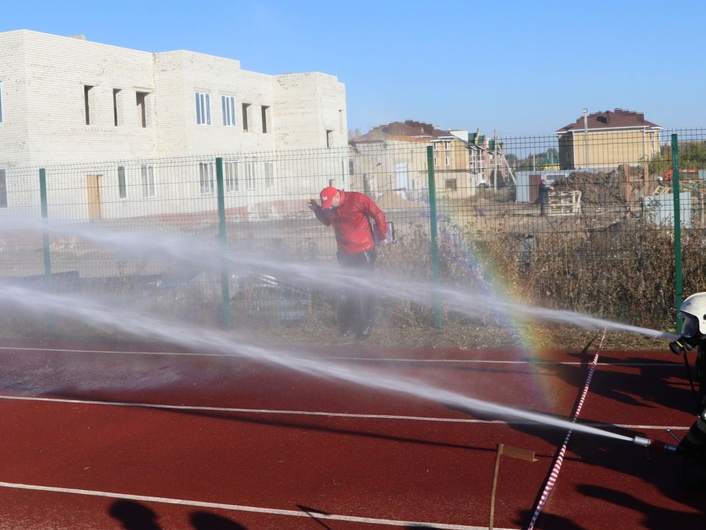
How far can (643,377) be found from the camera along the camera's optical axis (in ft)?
34.5

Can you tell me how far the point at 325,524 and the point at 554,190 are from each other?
10.8 metres

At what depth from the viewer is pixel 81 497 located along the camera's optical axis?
7.00m

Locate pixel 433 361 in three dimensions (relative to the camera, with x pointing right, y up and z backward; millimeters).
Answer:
(1030, -1231, -11984)

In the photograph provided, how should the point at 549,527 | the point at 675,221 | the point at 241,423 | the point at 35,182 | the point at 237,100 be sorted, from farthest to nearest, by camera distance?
1. the point at 237,100
2. the point at 35,182
3. the point at 675,221
4. the point at 241,423
5. the point at 549,527

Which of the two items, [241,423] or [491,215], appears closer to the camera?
[241,423]

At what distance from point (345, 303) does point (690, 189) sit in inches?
204

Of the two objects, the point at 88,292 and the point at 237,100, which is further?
the point at 237,100

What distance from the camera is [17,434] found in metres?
8.89

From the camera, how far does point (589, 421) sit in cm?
883

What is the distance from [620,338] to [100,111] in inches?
1249

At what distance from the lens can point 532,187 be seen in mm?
15538

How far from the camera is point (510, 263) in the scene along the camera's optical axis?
1402 centimetres

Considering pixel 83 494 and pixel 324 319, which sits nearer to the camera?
pixel 83 494

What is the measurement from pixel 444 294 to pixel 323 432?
5.94 meters

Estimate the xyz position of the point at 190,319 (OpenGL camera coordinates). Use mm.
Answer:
(-2722, -908, -15255)

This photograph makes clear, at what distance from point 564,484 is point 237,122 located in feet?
141

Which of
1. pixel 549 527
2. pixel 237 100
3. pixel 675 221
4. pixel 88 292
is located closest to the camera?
pixel 549 527

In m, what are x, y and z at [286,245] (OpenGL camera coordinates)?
(-1.13, 0.33, -15.54)

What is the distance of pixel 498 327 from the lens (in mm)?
13489

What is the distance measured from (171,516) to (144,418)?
9.64ft

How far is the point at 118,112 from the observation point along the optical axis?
135 feet

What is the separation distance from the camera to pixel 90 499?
6.94 metres
